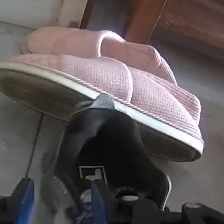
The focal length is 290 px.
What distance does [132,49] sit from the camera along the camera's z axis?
35.4 cm

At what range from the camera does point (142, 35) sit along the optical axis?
0.37 m

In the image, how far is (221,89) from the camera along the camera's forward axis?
429 millimetres

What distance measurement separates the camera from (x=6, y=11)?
14.05 inches

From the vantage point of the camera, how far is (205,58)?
1.531 feet

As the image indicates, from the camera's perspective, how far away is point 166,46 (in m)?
0.45

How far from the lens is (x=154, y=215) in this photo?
0.09 m

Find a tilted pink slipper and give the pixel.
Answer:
(100, 79)
